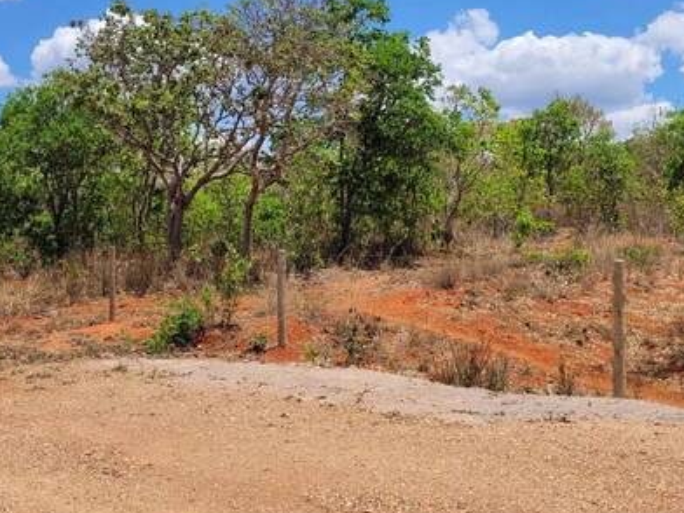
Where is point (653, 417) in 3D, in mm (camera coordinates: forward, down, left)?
(7338, 1405, -2717)

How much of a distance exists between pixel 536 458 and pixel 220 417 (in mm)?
2962

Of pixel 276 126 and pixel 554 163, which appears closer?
pixel 276 126

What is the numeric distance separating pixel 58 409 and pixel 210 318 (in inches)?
197

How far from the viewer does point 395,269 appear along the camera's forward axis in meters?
19.7

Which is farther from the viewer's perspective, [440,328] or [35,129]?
[35,129]

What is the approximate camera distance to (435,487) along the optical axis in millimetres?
5648

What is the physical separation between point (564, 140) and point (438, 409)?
26.8 m

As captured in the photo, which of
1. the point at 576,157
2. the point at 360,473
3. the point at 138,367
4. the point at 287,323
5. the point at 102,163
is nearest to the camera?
the point at 360,473

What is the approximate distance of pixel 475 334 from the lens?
13.1 meters

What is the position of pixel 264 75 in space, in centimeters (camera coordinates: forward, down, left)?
(1865, -404, 173)

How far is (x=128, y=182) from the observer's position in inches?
911

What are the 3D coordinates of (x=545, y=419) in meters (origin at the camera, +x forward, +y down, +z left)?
(7.34, 1.42, -1.77)

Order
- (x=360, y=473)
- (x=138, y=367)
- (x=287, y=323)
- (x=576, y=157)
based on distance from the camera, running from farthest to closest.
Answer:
(x=576, y=157), (x=287, y=323), (x=138, y=367), (x=360, y=473)

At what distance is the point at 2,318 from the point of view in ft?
50.4

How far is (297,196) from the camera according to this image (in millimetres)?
22270

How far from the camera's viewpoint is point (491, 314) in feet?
47.1

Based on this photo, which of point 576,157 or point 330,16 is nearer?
point 330,16

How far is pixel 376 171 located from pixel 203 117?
459cm

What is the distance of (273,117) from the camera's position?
62.1 ft

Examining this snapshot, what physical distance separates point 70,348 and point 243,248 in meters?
7.96

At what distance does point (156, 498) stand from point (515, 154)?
2224 centimetres

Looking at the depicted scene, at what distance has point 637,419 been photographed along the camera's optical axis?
7242 mm
